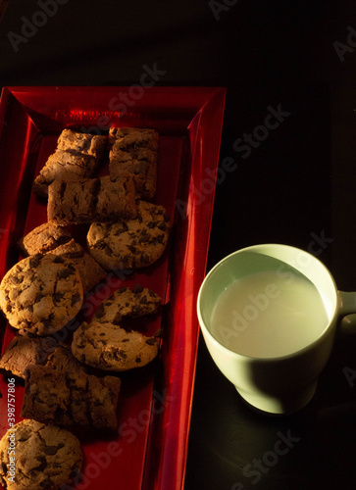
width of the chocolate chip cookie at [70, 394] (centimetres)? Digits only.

4.6

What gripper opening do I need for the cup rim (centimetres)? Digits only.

8.4

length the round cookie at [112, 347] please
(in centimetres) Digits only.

6.1

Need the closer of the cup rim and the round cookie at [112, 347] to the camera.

cup rim

